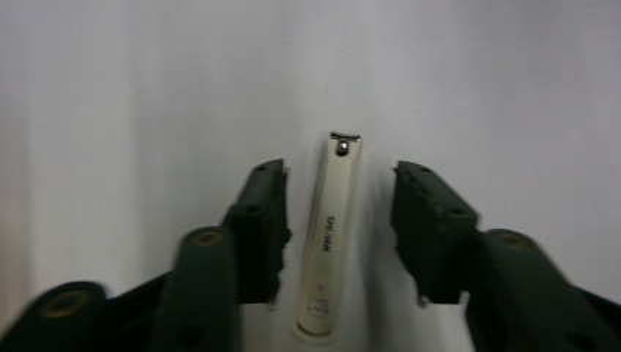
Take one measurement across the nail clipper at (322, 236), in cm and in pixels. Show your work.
Real size ≈ 1.5 cm
Edge pixels: (306, 234), (347, 241)
Size in pixels = √((347 − 306)² + (241 − 234)²) = 42 px
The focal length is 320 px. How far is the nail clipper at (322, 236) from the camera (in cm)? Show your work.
Distance = focal length × real size ÷ size in pixels = 320 × 1.5 ÷ 42 = 11.4 cm
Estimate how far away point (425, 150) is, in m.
0.118
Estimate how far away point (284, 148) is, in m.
0.124
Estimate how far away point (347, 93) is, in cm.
12.4
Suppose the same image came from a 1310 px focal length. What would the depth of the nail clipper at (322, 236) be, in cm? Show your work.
Distance = focal length × real size ÷ size in pixels = 1310 × 1.5 ÷ 42 = 46.8 cm
